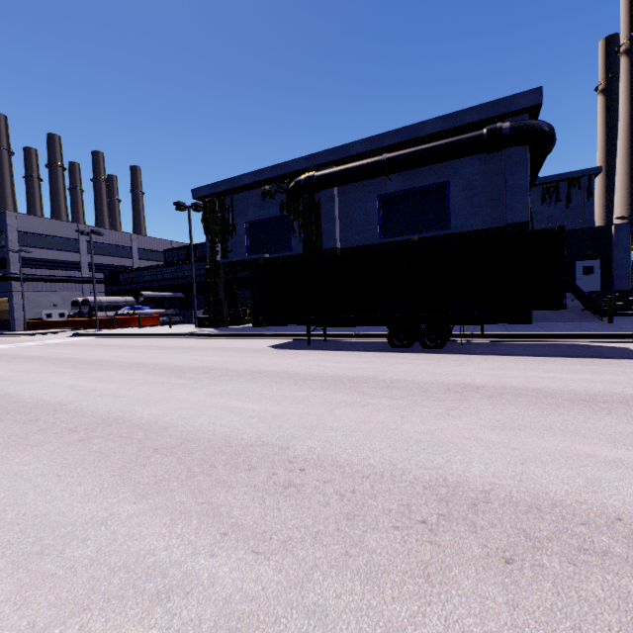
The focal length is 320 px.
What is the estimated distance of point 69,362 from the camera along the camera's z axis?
11.7 metres

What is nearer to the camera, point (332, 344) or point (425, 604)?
point (425, 604)

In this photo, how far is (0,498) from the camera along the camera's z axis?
3012 mm

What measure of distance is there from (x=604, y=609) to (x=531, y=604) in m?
0.36

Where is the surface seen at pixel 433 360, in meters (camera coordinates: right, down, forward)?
(3.25, 1.22, 8.79)

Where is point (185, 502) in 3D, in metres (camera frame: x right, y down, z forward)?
(-1.16, 1.66, 2.81)

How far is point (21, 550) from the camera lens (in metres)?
2.33

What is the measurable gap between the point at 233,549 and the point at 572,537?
237 centimetres

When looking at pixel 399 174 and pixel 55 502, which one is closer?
pixel 55 502

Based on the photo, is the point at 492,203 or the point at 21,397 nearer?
the point at 21,397

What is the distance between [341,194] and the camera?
19.8m

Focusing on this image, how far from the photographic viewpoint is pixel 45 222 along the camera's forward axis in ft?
141

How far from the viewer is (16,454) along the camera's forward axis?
3.98m

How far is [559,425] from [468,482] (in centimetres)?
207

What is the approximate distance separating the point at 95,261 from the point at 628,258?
62797 mm

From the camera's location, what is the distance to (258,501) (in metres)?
2.78

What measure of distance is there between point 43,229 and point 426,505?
56906 mm

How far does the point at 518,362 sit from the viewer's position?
8.01 metres

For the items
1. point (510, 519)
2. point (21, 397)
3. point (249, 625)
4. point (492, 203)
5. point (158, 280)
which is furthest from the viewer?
point (158, 280)

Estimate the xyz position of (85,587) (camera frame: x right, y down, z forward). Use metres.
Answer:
(-1.45, 1.70, 1.99)

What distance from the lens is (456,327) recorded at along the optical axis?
15242mm

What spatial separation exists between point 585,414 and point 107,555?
5642 millimetres

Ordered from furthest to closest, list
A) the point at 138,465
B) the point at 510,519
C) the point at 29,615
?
1. the point at 138,465
2. the point at 510,519
3. the point at 29,615
